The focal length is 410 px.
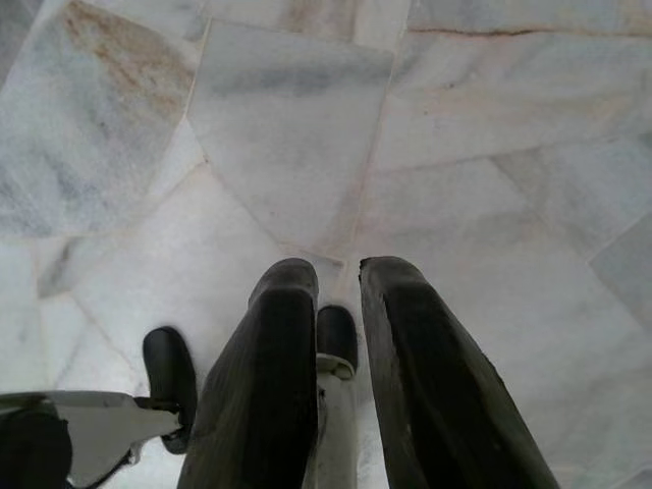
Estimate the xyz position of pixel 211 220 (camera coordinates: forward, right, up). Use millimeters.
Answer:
(657, -181, 35)

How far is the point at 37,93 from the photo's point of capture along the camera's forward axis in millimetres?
689

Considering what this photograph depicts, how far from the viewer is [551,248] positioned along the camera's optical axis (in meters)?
0.630

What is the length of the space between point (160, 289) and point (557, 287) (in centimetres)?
62.0

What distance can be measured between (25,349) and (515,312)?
0.790 metres

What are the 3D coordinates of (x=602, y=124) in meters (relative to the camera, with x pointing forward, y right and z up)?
(0.628, 0.426, 0.181)

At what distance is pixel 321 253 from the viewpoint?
64.5cm

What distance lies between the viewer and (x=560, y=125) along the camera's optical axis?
63.1 centimetres

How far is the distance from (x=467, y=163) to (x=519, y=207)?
0.105 metres

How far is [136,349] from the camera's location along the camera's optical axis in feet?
2.170

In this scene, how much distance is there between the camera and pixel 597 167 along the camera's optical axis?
629mm

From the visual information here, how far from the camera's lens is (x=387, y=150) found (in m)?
0.644

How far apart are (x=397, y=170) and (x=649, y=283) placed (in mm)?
414

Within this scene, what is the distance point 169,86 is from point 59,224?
0.291 metres

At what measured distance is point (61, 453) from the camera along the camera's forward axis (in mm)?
325

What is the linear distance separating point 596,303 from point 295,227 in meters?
0.472

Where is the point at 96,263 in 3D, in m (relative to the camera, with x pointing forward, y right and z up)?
(0.670, -0.373, -0.034)

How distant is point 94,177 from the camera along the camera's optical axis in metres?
0.675
